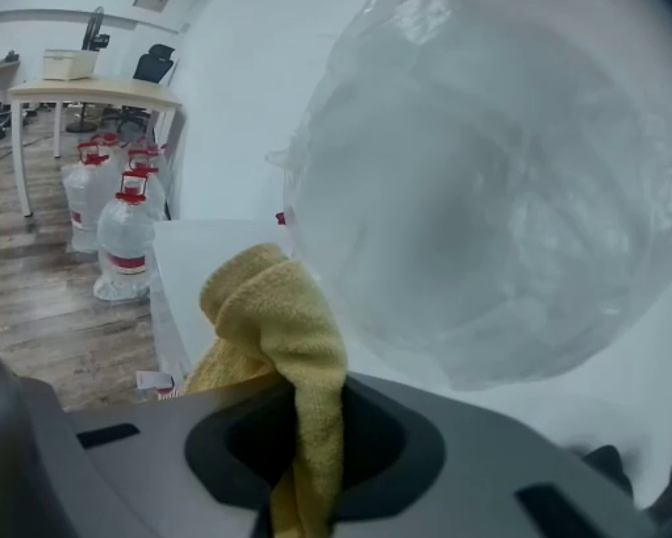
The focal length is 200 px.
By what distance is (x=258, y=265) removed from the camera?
8.9 centimetres

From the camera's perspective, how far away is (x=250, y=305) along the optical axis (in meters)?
0.080

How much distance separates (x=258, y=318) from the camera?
82 millimetres

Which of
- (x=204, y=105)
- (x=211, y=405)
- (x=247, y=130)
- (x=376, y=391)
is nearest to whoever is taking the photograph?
(x=211, y=405)

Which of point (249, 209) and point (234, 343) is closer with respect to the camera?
point (234, 343)

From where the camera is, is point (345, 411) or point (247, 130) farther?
point (247, 130)

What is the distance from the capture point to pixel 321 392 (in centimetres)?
7.9

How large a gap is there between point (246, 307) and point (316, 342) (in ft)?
0.112

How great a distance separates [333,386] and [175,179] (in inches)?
54.65

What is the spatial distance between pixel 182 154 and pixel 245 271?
1.286 metres

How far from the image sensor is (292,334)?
0.084 m

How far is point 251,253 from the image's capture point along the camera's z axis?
90 millimetres

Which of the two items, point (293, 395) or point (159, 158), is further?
point (159, 158)

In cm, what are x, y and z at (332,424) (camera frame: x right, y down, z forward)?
(-0.1, 7.3, 8.0)

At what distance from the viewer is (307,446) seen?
7.7 centimetres

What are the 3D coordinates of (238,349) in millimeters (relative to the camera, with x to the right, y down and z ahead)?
(-49, 40, 89)

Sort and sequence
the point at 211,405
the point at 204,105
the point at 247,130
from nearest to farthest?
the point at 211,405, the point at 247,130, the point at 204,105

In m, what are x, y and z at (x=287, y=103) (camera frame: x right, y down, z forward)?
(-0.108, -0.395, 0.390)

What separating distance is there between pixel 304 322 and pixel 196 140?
43.18 inches

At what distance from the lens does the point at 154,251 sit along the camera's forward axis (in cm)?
11.2

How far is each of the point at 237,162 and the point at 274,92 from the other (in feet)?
0.741

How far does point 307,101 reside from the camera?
0.356 metres

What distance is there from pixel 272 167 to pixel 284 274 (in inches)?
17.22
